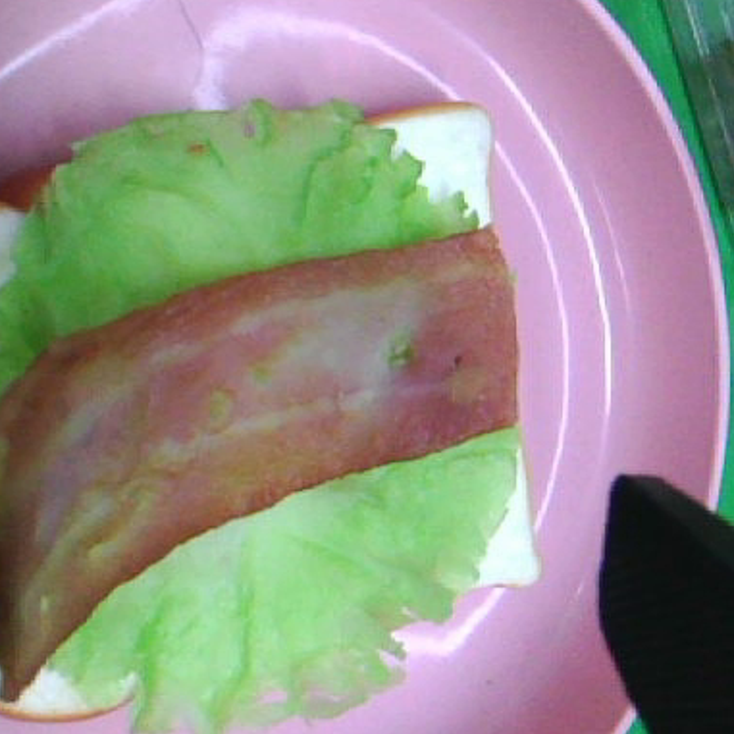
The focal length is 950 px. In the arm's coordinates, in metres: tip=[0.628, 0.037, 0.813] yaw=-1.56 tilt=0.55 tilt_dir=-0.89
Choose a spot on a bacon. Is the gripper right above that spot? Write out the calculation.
Bacon: pixel (168, 422)
Going straight down, the gripper lands at: (211, 495)
Gap right in the picture ≈ -0.008 m
Gap up in the picture ≈ 0.011 m
Picture right, in the arm's axes = (cos(yaw), sin(yaw)) = (cos(-1.56), sin(-1.56)) = (0.011, -1.000)
Picture up, in the arm's axes = (-sin(yaw), cos(yaw)) = (1.000, 0.011)
Move = gap right × picture right + gap up × picture up = -0.008 × (0.011, -1.000) + 0.011 × (1.000, 0.011) = (0.011, 0.008) m
Goal = tip + move = (0.628, 0.037) + (0.011, 0.008) = (0.639, 0.045) m
Length of the move = √(0.011² + 0.008²) = 0.014 m
Lined up (within 0.02 m)? 0.014 < 0.02, so yes
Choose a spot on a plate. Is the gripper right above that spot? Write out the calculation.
Plate: pixel (99, 4)
Going straight down, the gripper lands at: (211, 495)
Gap right in the picture ≈ -0.010 m
Gap up in the picture ≈ 0.082 m
Picture right, in the arm's axes = (cos(yaw), sin(yaw)) = (cos(-1.56), sin(-1.56)) = (0.011, -1.000)
Picture up, in the arm's axes = (-sin(yaw), cos(yaw)) = (1.000, 0.011)
Move = gap right × picture right + gap up × picture up = -0.010 × (0.011, -1.000) + 0.082 × (1.000, 0.011) = (0.082, 0.011) m
Goal = tip + move = (0.628, 0.037) + (0.082, 0.011) = (0.710, 0.048) m
Length of the move = √(0.082² + 0.011²) = 0.083 m
Lined up (within 0.02 m)? 0.083 ≥ 0.02, so no
